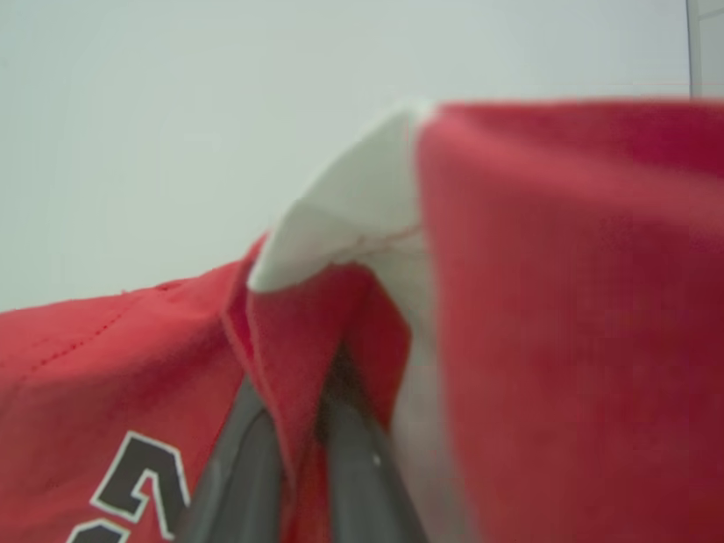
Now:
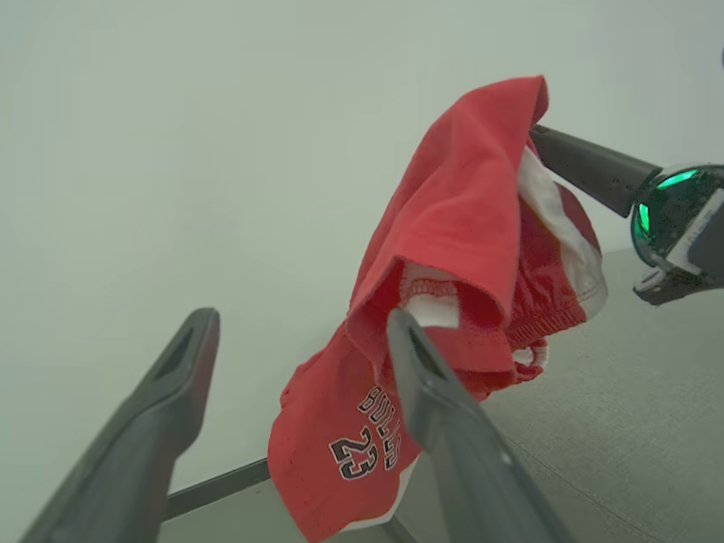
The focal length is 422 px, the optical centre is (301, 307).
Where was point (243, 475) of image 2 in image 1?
out of view
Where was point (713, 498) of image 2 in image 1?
out of view
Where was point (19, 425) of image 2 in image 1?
out of view
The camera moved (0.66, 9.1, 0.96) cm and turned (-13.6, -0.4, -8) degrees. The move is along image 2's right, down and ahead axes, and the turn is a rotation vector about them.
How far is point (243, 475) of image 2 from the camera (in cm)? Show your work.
Same point in image 1: out of view, so can't triangulate
Depth by eye ≈ 78.8 cm
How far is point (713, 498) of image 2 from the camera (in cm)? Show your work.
Same point in image 1: out of view, so can't triangulate
Depth by eye ≈ 36.8 cm
